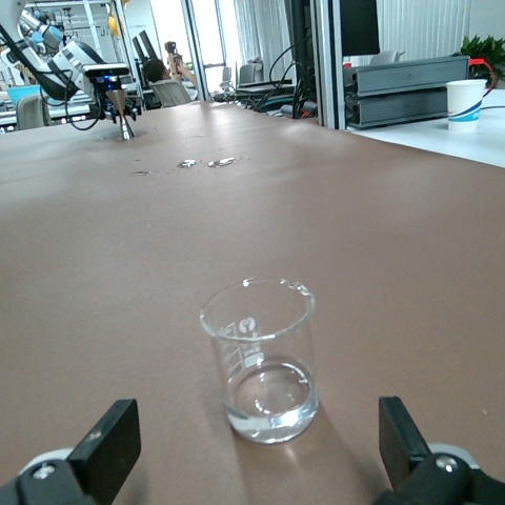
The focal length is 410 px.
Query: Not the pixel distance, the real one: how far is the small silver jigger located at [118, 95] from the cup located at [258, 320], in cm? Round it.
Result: 100 centimetres or so.
